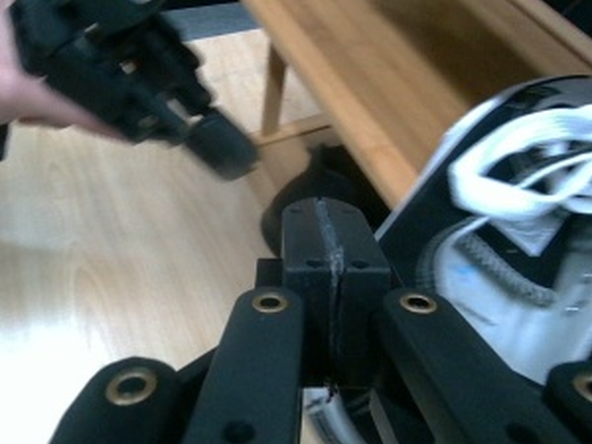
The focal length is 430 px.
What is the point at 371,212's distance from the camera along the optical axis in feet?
1.026

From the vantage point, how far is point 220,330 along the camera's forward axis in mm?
363

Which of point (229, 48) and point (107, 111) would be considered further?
point (229, 48)

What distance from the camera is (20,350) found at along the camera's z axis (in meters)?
0.330

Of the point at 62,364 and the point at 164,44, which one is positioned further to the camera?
the point at 62,364

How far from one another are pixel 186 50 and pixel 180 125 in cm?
4.4

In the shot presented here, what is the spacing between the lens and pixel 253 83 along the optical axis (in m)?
0.529

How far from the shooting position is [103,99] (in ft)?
0.648

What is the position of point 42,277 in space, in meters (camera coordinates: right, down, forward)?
(-0.221, 0.048, 0.363)

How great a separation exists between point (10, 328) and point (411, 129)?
0.342m

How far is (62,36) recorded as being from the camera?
179mm

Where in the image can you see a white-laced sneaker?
(549, 267)

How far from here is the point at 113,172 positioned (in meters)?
0.430

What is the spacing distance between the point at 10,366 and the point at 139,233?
0.146 metres

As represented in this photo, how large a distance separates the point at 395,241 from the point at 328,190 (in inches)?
4.77

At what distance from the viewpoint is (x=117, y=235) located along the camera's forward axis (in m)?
0.394

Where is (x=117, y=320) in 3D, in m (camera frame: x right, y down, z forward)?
(-0.150, 0.083, 0.354)

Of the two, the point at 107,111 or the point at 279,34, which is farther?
the point at 279,34
